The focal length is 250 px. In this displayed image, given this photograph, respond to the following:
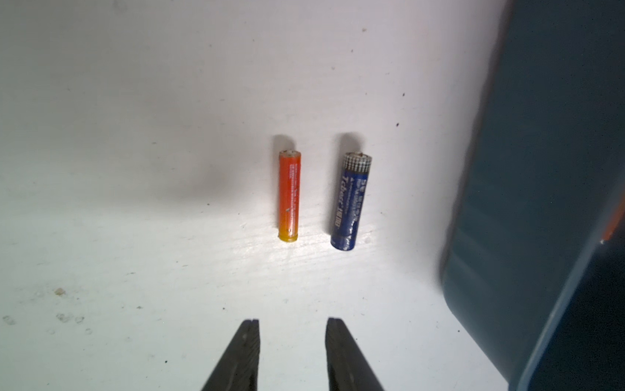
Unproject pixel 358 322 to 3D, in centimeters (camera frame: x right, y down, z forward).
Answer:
(3.1, 8.1, 17.5)

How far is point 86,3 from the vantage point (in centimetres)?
8.0

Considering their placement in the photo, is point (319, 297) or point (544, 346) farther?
point (319, 297)

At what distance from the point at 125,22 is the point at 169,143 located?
4.2 centimetres

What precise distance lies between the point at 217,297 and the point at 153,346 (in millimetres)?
46

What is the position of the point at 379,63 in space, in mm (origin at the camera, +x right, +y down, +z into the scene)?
(30, -56, 114)

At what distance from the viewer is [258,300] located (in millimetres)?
146

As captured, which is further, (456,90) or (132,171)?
(456,90)

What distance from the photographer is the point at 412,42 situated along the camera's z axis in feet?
0.375

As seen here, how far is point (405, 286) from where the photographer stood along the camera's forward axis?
0.569ft

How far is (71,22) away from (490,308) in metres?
0.214

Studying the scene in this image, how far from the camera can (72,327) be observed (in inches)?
4.75

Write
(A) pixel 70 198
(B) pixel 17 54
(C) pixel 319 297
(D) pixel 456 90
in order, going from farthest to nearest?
(C) pixel 319 297 > (D) pixel 456 90 > (A) pixel 70 198 > (B) pixel 17 54

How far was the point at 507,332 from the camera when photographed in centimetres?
12.5

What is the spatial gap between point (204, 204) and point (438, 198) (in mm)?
131

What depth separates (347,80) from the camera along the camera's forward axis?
113mm

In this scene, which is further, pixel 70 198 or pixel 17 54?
pixel 70 198

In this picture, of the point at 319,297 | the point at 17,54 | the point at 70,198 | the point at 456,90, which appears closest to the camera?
the point at 17,54

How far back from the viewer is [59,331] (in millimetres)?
120

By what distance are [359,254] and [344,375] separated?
0.087 meters

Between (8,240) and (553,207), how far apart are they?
8.86 inches

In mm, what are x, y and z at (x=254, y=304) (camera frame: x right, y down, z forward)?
(-35, 60, 146)

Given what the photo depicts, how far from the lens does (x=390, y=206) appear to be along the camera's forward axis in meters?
0.146
